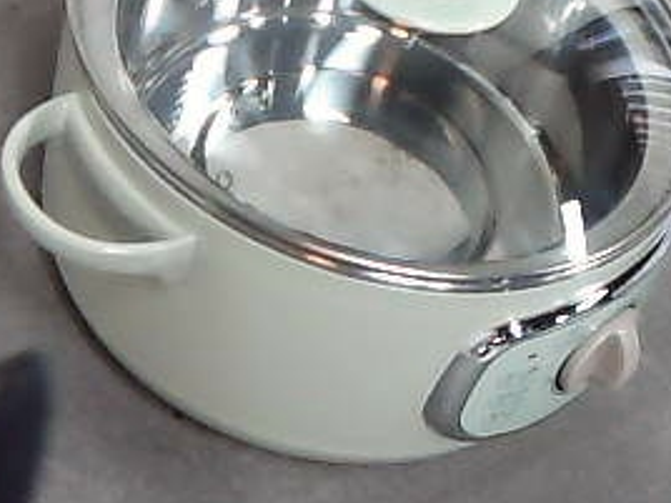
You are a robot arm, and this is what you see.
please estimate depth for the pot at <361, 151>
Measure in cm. 53.5 cm.
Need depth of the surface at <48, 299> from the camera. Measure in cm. 46.8 cm.
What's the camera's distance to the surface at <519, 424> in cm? 41.3 cm.
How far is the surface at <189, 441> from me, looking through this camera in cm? 44.4 cm.
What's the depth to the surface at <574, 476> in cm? 47.1 cm.
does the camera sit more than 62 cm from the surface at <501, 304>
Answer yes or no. No.
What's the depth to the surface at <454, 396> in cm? 38.1 cm.
